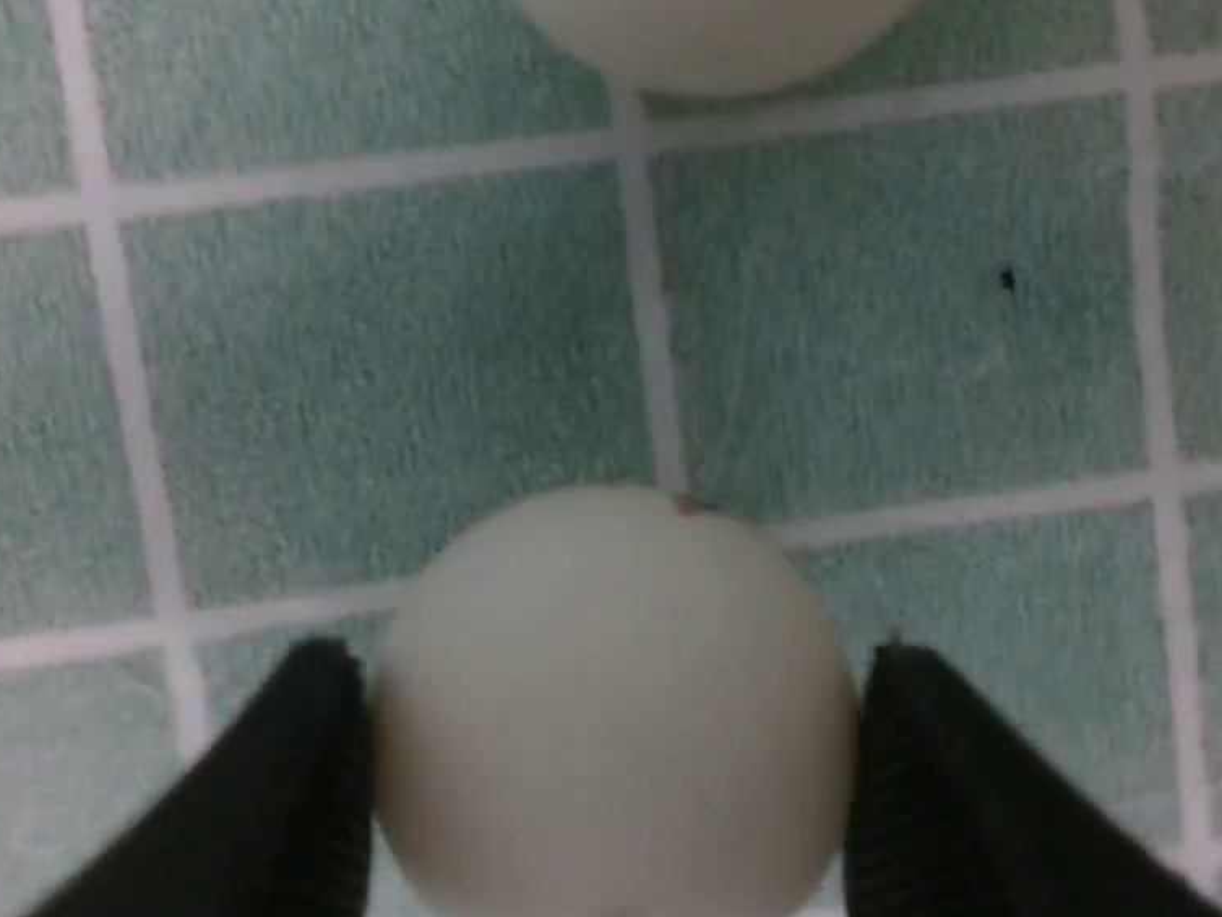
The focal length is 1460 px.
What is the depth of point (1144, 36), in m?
0.142
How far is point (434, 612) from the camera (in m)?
0.111
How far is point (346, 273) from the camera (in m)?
0.136
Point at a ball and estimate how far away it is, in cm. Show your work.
Location: (614, 684)
Edges: (373, 716), (856, 727)
Span in pixels = √((856 - 373)² + (727 - 716)²) = 483 px
Real span ≈ 3.7 cm
Depth = focal length · real span / span in pixels = 1460 · 3.7 / 483 = 11.2 cm
